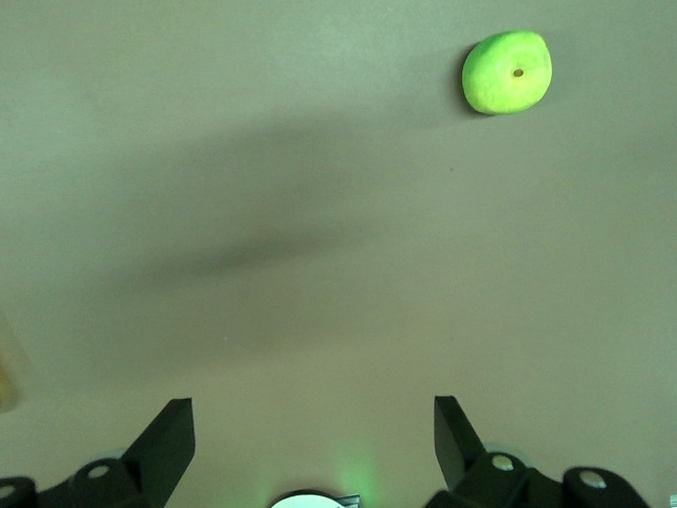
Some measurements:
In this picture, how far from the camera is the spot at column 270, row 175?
475 millimeters
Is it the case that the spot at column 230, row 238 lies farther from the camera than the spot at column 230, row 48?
yes
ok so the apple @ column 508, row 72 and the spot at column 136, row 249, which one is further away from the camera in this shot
the spot at column 136, row 249
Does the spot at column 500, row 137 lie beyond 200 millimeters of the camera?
yes
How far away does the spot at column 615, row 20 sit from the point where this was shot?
431 millimeters
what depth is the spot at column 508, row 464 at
102 millimeters
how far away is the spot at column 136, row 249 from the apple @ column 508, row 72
458 millimeters
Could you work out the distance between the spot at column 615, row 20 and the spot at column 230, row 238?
490 millimeters
